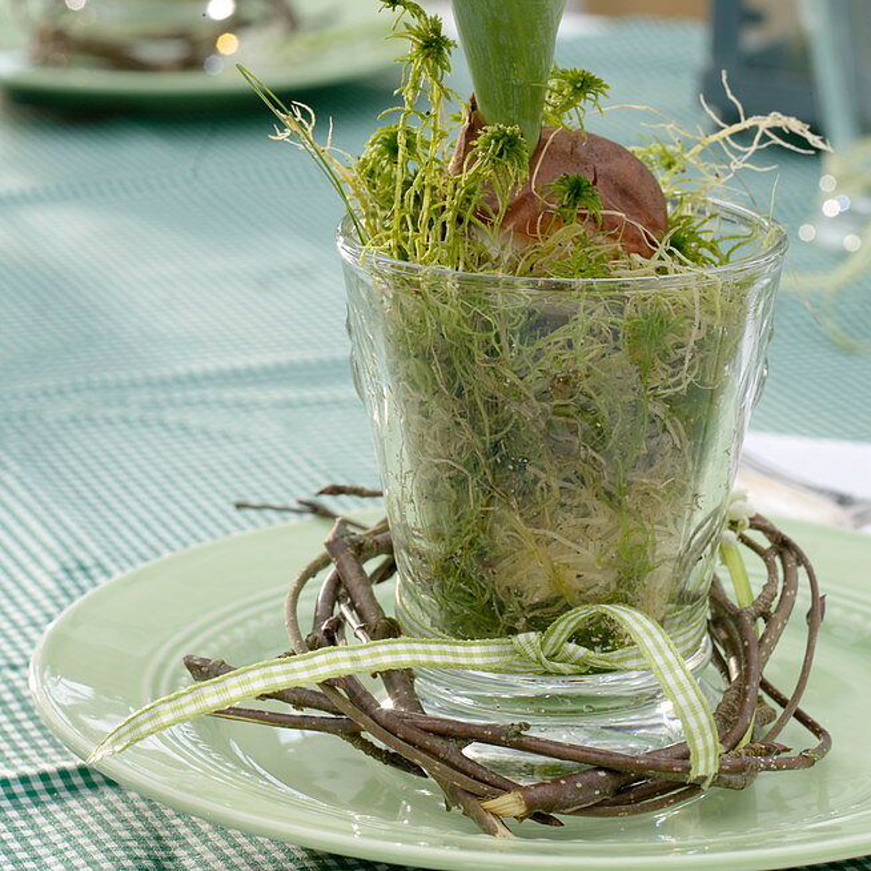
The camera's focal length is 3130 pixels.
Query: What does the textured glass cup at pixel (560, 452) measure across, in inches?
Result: 3.3 inches
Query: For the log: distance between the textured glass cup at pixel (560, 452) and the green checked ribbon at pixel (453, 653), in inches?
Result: 1.7 inches
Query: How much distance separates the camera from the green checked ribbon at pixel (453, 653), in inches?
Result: 22.7 inches
